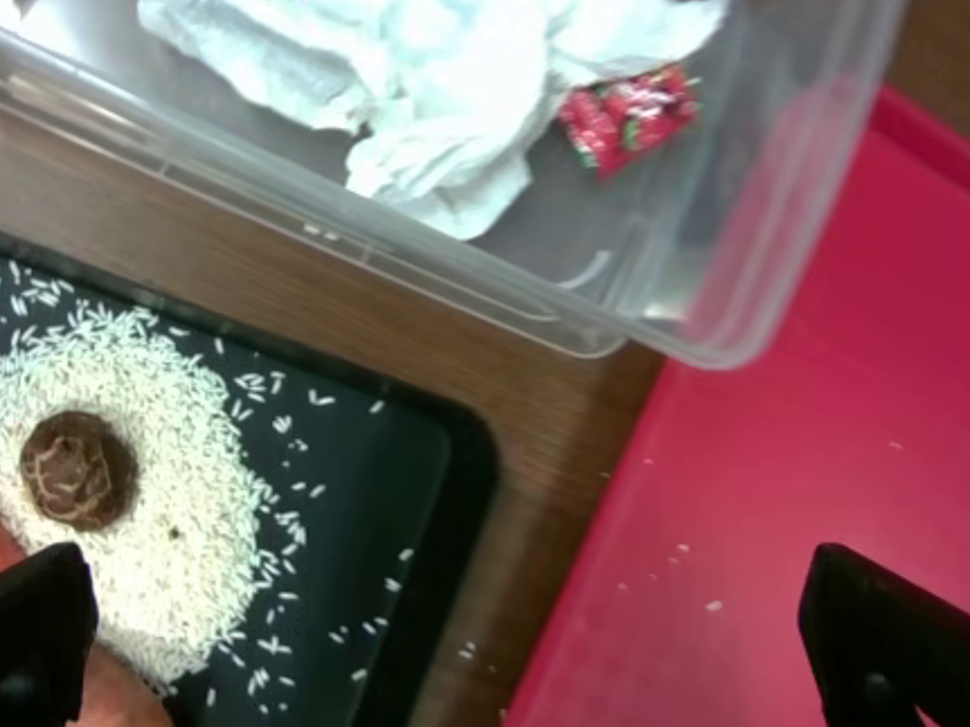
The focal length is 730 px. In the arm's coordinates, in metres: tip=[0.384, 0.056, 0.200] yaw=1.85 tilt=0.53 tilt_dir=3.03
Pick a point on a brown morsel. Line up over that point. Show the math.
Brown morsel: pixel (79, 469)
Where the gripper would land: (338, 422)
Offset right in the picture ≈ -0.090 m
Offset up in the picture ≈ -0.012 m
Picture right, in the arm's axes = (cos(yaw), sin(yaw)) = (cos(1.85), sin(1.85)) = (-0.276, 0.961)
Picture up, in the arm's axes = (-sin(yaw), cos(yaw)) = (-0.961, -0.276)
Move = offset right * picture right + offset up * picture up = -0.090 * (-0.276, 0.961) + (-0.012) * (-0.961, -0.276) = (0.036, -0.083) m
Goal = tip + move = (0.384, 0.056) + (0.036, -0.083) = (0.420, -0.027) m
Length of the move = sqrt(0.036^2 + (-0.083)^2) = 0.090 m
Lined up to begin with (within 0.02 m)? 0.090 >= 0.02, so no
